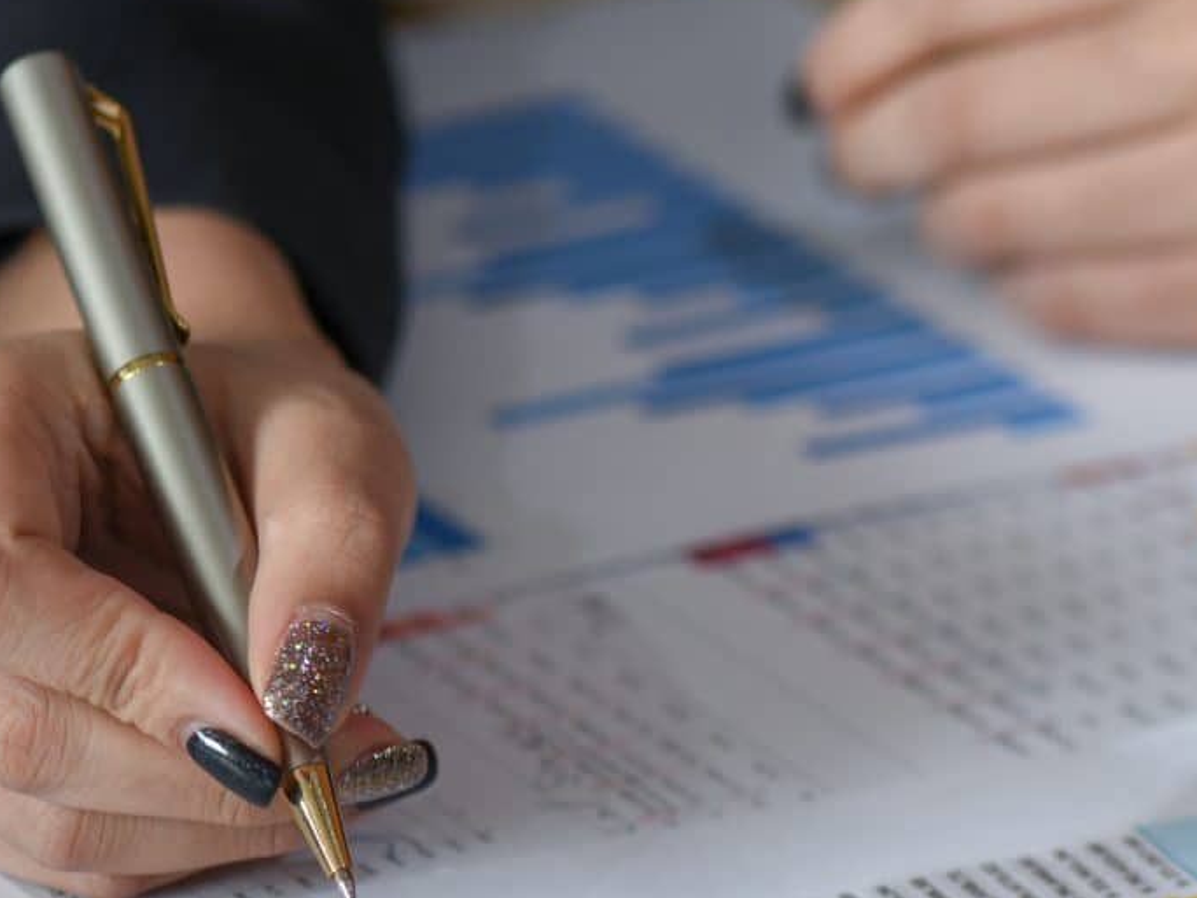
The range from the camera to the pen clip at pixel (140, 205) is 70.1 centimetres.
From the lens, the gold-trimmed pen at pixel (154, 380) is about 67.8 centimetres away.
In this image, the depth of the spot at pixel (996, 676) is roughly 74.4 centimetres.
The z-distance from the camera to the spot at pixel (104, 312) is 68.4 centimetres.
Along the camera's viewing axis, the spot at pixel (515, 550) is 77.5 centimetres out.
A string stretched from the pen clip at pixel (140, 205) to the gold-trimmed pen at pixel (154, 380) would measure 3.5 centimetres.
